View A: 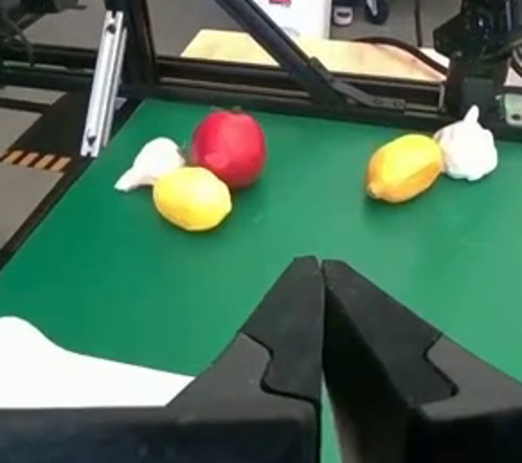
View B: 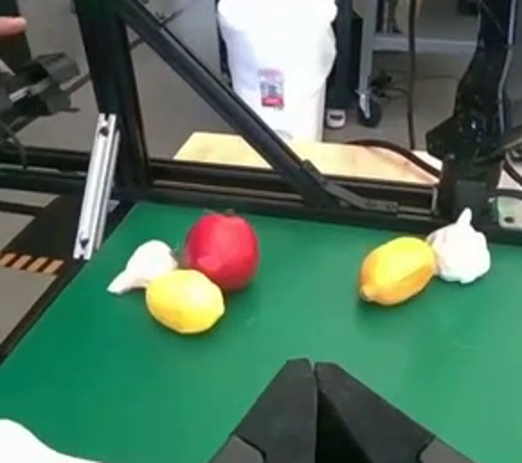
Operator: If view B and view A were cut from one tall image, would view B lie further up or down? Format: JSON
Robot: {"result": "up"}
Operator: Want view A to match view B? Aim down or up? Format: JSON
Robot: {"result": "up"}
